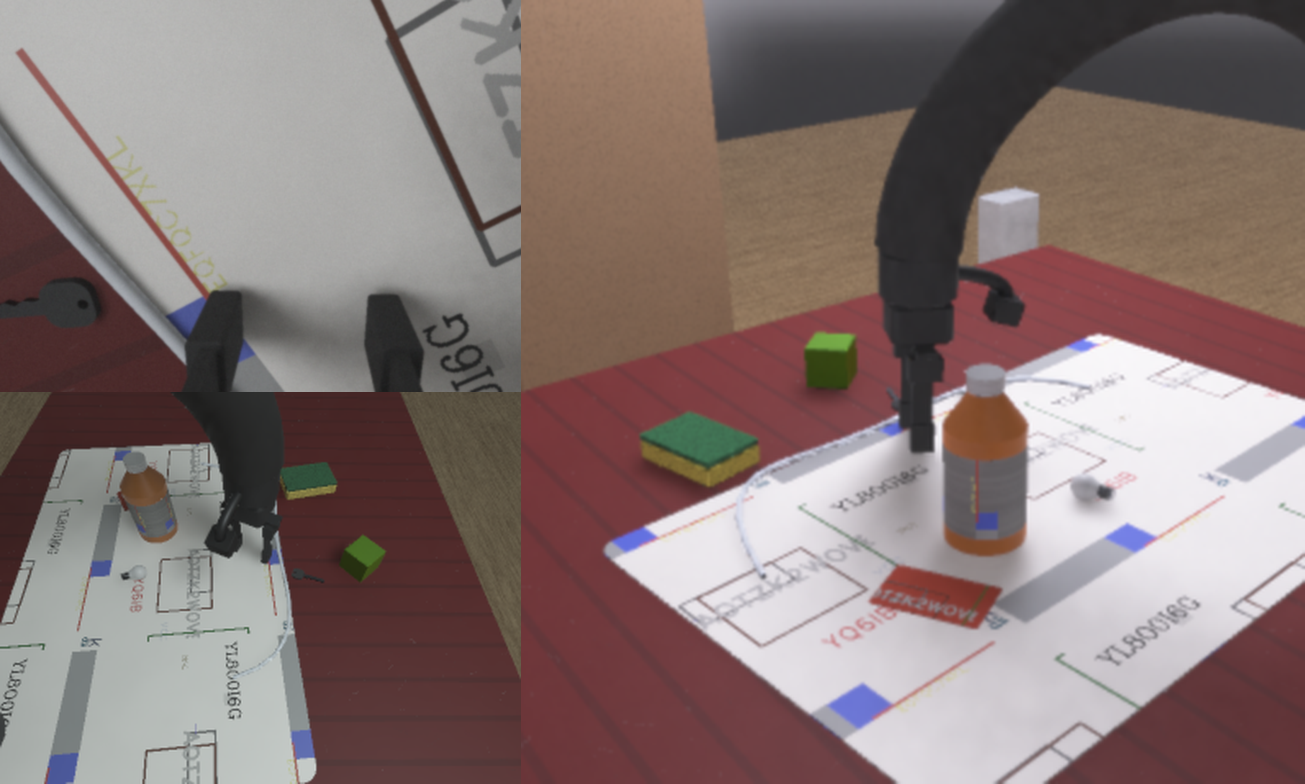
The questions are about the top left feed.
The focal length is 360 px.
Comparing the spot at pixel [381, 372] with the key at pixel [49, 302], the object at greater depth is the key at pixel [49, 302].
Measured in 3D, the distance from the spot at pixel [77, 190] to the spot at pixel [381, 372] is 107 mm.
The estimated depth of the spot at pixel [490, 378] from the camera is 130 mm.
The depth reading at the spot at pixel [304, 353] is 134 mm.
